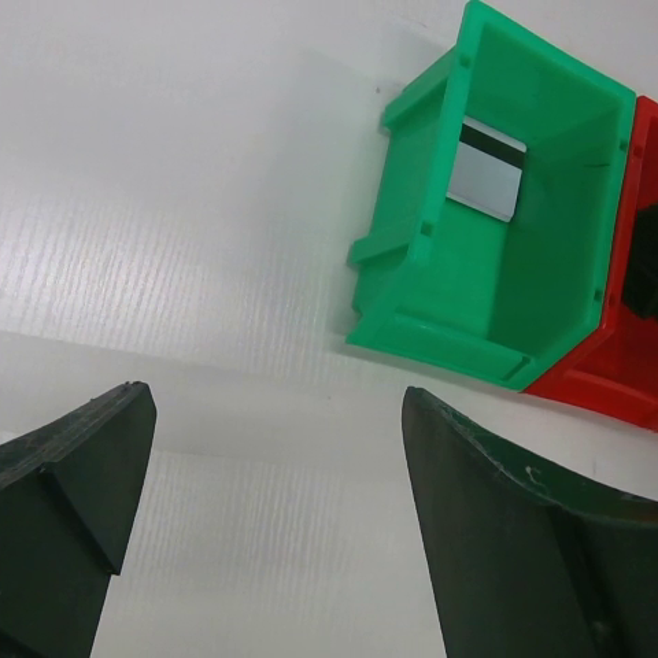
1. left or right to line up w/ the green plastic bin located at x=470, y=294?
The answer is right.
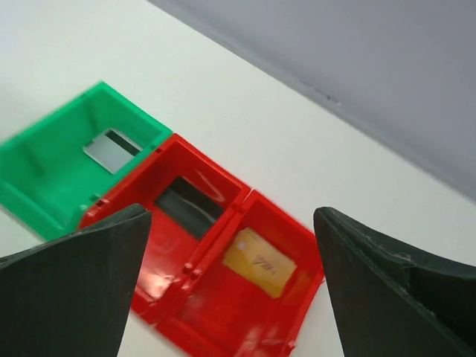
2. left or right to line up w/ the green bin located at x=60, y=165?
The answer is left.
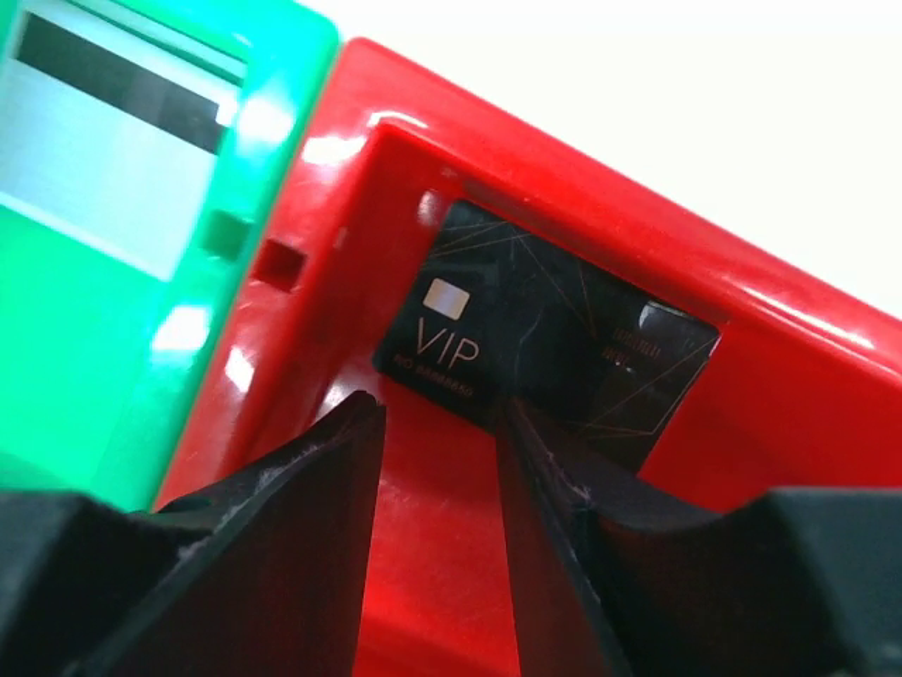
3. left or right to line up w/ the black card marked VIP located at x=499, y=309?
The answer is right.
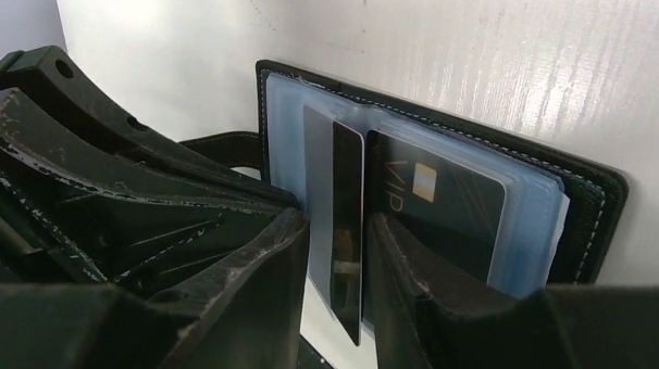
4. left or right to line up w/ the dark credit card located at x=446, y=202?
The answer is right.
